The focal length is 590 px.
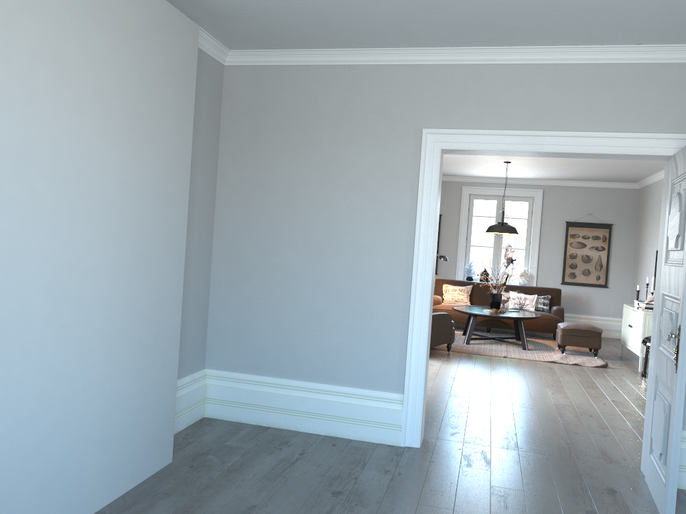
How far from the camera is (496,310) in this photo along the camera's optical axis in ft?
29.1

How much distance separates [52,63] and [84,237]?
2.45ft

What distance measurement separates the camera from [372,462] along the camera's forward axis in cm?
378

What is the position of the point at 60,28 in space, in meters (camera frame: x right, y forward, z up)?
(-1.15, 2.42, 0.92)

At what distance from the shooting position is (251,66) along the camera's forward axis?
174 inches

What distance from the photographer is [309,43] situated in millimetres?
4090

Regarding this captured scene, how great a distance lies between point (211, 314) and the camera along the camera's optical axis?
177 inches

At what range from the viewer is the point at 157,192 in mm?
3207

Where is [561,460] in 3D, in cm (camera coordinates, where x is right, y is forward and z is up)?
(148, 404, -142)

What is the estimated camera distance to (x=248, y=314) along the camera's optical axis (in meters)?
4.43

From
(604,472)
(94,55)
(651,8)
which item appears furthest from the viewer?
(604,472)

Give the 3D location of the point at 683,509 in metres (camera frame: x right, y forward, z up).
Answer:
(1.94, 3.38, -1.46)

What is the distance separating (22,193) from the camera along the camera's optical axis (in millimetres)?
2291

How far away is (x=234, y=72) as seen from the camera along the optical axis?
14.6 ft

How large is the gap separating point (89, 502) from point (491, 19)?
11.0 feet

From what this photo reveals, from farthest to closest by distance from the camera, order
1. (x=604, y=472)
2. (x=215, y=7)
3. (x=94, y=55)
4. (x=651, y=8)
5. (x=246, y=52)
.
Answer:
(x=246, y=52), (x=604, y=472), (x=215, y=7), (x=651, y=8), (x=94, y=55)

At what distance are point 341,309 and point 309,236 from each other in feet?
1.89

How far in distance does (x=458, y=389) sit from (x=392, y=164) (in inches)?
108

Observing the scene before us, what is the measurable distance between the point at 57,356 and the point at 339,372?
213 centimetres

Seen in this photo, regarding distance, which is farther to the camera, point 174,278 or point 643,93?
point 643,93

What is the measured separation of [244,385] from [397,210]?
1.72 m

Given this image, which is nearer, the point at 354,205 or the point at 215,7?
the point at 215,7
